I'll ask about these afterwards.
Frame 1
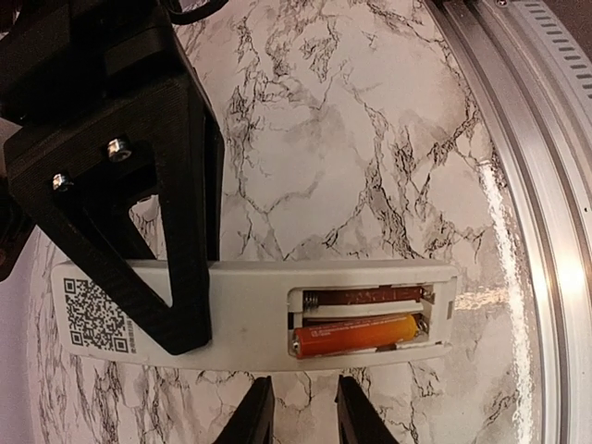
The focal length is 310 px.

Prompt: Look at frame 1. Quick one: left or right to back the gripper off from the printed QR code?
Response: right

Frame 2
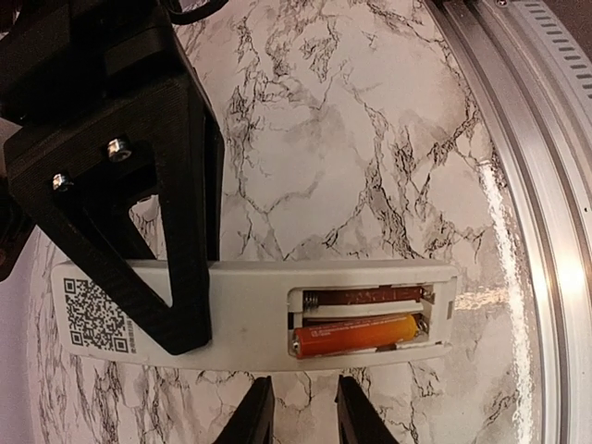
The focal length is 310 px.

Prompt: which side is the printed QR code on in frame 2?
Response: left

